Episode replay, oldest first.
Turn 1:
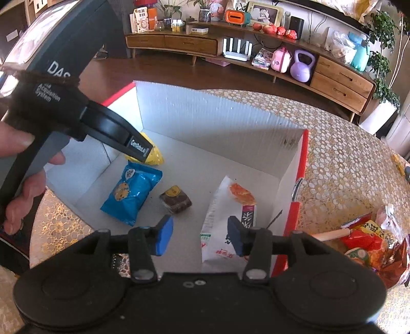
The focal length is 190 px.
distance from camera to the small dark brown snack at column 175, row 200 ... 235 mm
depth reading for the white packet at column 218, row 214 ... 221 mm
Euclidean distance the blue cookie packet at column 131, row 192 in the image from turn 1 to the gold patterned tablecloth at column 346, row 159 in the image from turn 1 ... 417 mm
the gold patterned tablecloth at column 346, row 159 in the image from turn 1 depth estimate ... 326 mm
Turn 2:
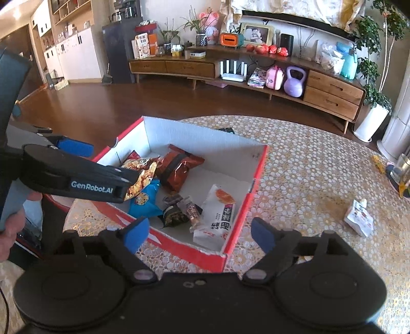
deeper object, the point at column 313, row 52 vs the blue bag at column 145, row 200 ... the point at column 313, row 52
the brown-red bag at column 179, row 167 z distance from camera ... 368 mm
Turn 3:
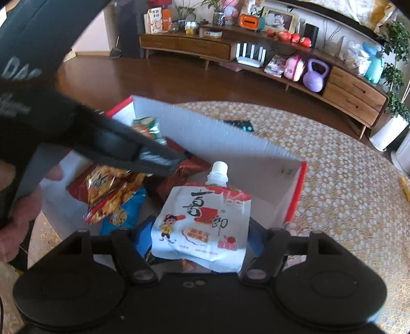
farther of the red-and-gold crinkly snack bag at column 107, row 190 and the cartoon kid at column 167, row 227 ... the red-and-gold crinkly snack bag
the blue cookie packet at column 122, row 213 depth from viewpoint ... 226 mm
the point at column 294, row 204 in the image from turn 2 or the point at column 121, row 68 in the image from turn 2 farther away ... the point at column 121, row 68 in the image from turn 2
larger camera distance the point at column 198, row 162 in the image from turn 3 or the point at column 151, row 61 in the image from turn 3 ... the point at column 151, row 61 in the image from turn 3
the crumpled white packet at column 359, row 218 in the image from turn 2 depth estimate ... 271 mm
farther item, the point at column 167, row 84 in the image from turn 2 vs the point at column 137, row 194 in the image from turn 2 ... the point at column 167, row 84 in the image from turn 2
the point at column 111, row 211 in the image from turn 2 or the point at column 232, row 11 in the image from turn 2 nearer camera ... the point at column 111, row 211 in the image from turn 2
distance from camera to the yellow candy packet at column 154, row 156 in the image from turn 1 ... 284 mm
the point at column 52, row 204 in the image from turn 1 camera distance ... 249 mm
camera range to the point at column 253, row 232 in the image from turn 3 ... 115 mm
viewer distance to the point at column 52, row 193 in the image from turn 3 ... 203 mm
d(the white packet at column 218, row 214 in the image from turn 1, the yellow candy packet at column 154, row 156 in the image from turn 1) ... 133 mm
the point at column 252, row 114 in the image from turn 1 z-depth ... 234 mm
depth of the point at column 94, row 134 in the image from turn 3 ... 82 mm
